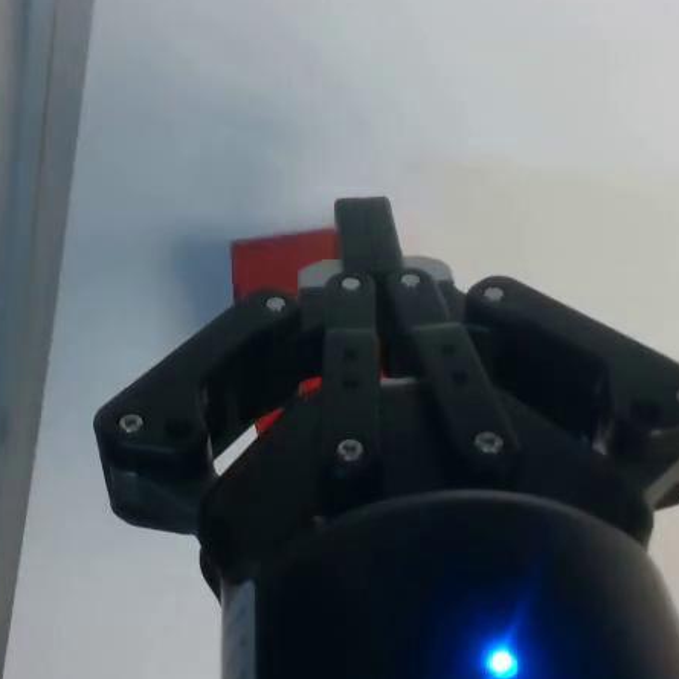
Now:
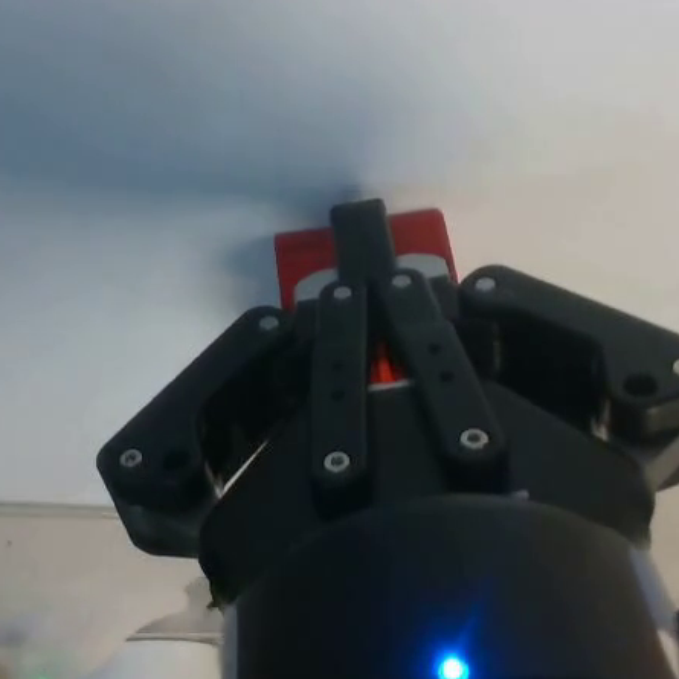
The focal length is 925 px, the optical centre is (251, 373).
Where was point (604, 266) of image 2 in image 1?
hidden
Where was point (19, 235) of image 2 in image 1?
[82, 538]
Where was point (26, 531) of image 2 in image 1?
out of view
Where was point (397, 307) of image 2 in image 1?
moved
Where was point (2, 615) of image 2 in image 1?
out of view
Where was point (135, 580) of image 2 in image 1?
out of view
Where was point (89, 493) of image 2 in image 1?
out of view
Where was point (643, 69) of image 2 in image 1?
hidden
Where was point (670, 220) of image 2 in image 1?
hidden
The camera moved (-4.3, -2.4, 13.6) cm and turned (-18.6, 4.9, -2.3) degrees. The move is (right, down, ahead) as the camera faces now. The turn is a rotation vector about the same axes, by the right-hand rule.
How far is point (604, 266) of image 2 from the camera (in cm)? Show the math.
Match in image 1: hidden, so can't triangulate
Depth by eye ≈ 30.8 cm
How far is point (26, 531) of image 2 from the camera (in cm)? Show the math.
Match in image 1: out of view, so can't triangulate
Depth by eye ≈ 52.1 cm
